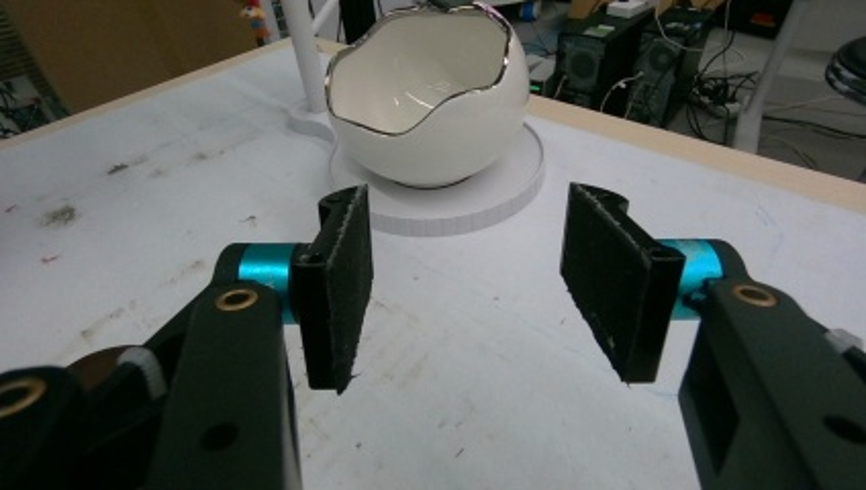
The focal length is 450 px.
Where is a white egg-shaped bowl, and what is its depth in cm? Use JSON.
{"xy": [427, 82], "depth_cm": 34.3}
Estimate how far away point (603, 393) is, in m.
0.20
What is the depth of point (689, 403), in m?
0.08
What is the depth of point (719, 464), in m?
0.07
